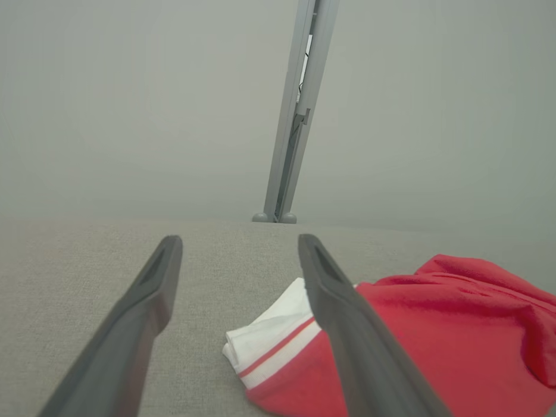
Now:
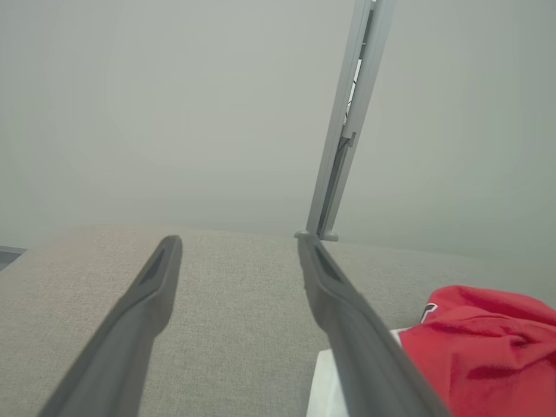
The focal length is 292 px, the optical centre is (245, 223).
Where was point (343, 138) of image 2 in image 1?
[297, 116]
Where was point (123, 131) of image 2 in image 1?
[54, 110]
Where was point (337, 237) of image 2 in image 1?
[295, 218]
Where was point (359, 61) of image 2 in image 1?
[310, 36]
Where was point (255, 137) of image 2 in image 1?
[204, 115]
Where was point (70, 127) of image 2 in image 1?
out of view
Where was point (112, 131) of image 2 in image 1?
[41, 110]
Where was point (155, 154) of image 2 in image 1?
[94, 137]
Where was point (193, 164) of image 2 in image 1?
[138, 146]
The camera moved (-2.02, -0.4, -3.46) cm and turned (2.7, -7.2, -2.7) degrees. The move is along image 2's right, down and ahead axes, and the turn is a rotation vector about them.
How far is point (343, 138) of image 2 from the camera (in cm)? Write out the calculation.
In image 1: (297, 116)
Lens distortion: small
Without the rotation = (297, 116) rotated by (-2.7, 7.2, 2.7) degrees = (340, 132)
Shift in y = 132 - 138 = -6 px, too small to triangulate
Estimated depth ≈ 68.1 cm
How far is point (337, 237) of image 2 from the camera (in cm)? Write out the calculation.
In image 1: (295, 218)
Lens distortion: small
Without the rotation = (295, 218) rotated by (-2.7, 7.2, 2.7) degrees = (334, 235)
Shift in x = 334 - 337 = -3 px, too small to triangulate
Estimated depth ≈ 79.5 cm
